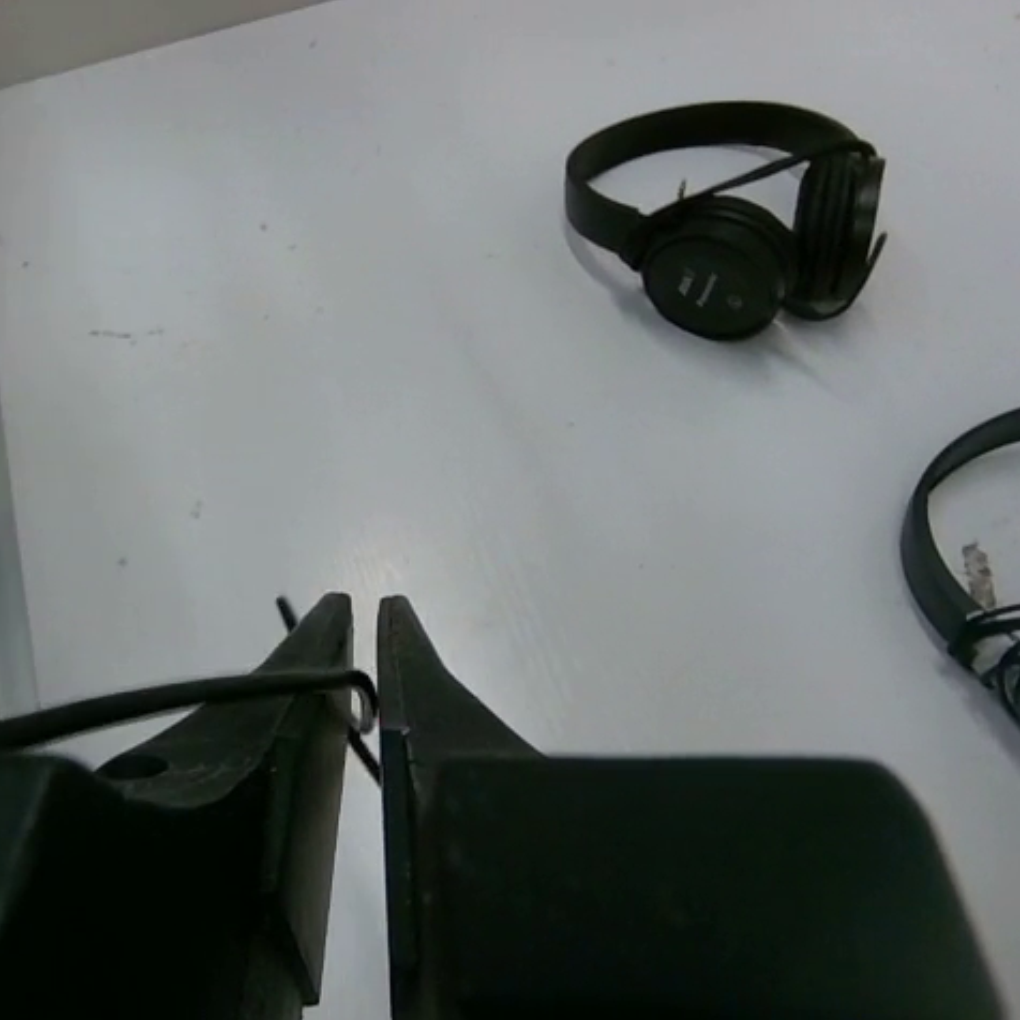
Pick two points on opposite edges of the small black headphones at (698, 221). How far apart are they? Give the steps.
Physical size ≈ 14.2 cm
Edge pixels: (568, 221), (875, 221)
Size in the image = 875 - 568 = 307 px
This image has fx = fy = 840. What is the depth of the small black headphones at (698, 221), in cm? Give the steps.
Depth = focal length * physical size / size in the image = 840 * 14.2 / 307 = 38.9 cm
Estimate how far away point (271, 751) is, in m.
0.085
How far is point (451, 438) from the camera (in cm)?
39.9
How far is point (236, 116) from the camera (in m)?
0.540
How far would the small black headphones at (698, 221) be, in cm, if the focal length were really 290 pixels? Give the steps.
Depth = focal length * physical size / size in the image = 290 * 14.2 / 307 = 13.4 cm
